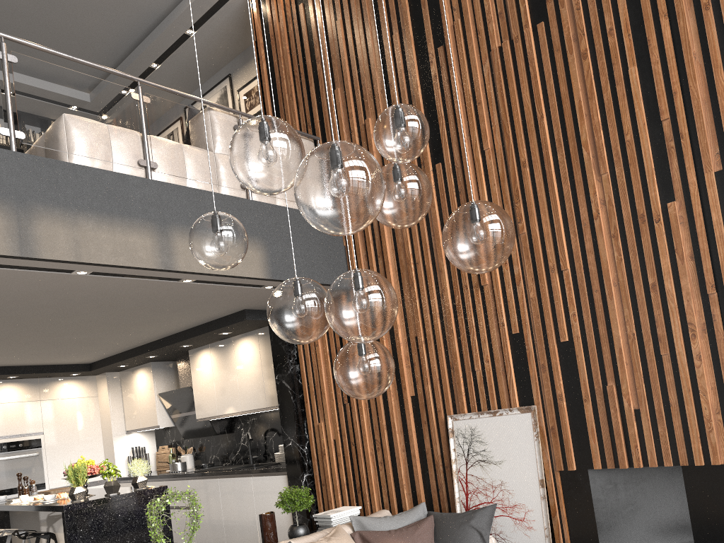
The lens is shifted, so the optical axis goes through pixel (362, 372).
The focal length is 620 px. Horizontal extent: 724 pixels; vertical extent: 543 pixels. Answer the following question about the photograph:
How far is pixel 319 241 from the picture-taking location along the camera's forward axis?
5.10 meters

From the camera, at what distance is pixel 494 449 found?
4.36 meters

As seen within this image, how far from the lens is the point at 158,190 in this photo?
4.06 meters

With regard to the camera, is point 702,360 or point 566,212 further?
point 566,212

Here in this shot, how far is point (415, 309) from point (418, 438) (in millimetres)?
1019

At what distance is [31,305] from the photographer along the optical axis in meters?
4.49

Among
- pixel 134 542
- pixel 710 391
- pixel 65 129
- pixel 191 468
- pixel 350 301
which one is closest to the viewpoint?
pixel 350 301

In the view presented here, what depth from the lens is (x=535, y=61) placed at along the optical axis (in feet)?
13.4

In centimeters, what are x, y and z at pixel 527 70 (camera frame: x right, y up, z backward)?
(111, 202, -415)

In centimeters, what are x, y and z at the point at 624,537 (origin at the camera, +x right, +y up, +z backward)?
(169, -106, -398)

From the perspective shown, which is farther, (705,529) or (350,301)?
(705,529)

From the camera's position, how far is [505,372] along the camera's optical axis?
4.35m

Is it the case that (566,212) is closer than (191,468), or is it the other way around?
(566,212)

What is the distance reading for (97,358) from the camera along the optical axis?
7.57m

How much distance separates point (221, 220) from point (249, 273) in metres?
2.64

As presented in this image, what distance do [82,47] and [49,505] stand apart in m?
5.01

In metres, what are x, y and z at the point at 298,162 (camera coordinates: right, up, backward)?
(-0.18, 0.60, -1.76)

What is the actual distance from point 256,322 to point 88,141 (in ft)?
7.71

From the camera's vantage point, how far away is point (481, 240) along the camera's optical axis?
1.94 metres

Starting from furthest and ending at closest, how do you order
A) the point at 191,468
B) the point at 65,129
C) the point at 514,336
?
the point at 191,468 → the point at 514,336 → the point at 65,129

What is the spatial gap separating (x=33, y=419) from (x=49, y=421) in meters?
0.19

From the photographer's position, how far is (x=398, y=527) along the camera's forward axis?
4237mm

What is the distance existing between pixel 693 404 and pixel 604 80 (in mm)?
2033
